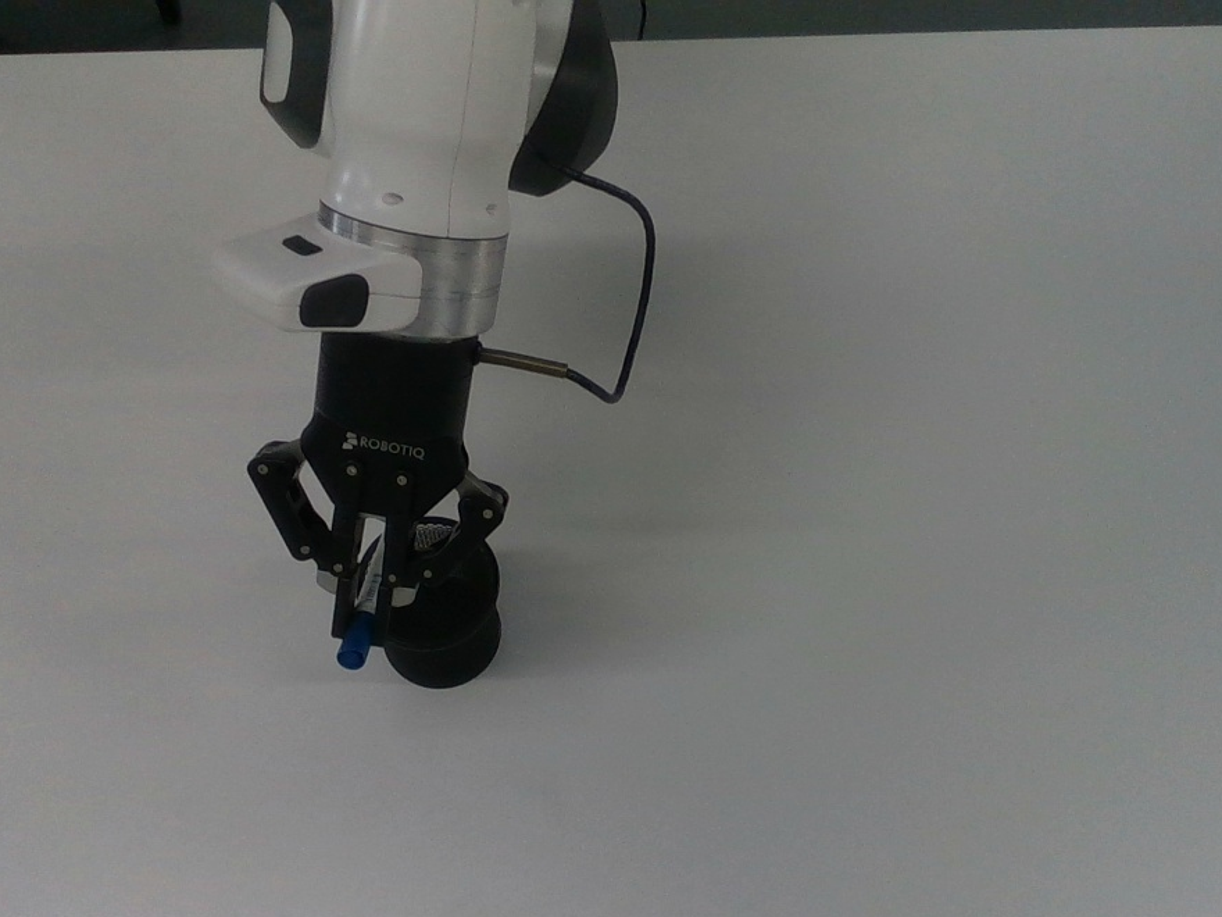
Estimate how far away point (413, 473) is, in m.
0.614
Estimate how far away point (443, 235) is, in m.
0.545
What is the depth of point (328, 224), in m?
0.559
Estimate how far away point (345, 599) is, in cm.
64.8
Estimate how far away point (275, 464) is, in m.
0.622
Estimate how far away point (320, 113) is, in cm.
57.0
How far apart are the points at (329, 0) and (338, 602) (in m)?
0.294
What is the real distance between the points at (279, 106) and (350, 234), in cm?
9.4
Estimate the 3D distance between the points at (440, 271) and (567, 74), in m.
0.148
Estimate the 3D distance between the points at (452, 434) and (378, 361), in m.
0.055
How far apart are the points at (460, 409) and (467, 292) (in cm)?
6.5
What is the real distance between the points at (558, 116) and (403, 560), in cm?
24.1
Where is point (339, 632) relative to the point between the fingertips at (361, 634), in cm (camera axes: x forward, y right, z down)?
-1.2, -0.9, -0.2
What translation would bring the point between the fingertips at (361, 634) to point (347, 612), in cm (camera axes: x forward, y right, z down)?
-0.8, -0.6, -1.3
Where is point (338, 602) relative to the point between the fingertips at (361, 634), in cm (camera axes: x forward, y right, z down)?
-1.9, -0.9, -1.9
